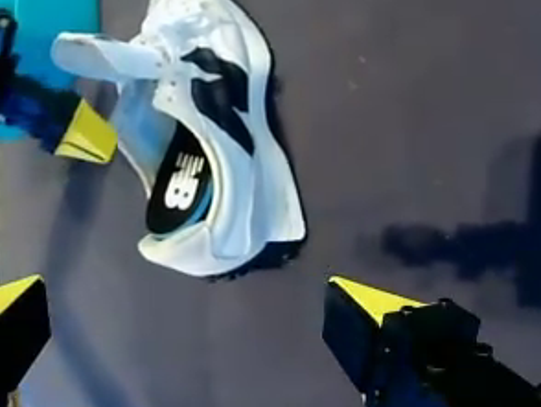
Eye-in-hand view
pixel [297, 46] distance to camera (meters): 0.312
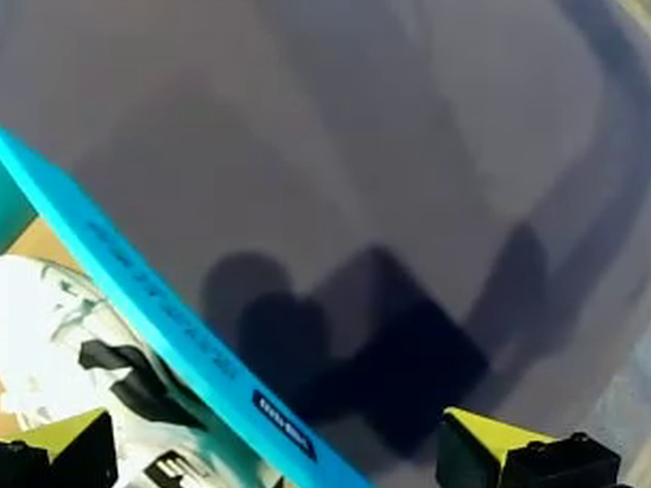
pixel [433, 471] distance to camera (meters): 0.345
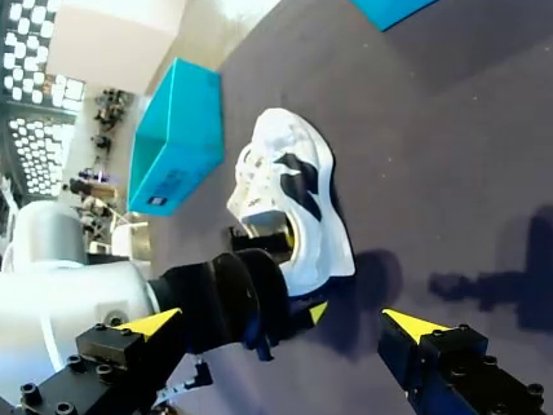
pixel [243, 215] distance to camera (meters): 0.317
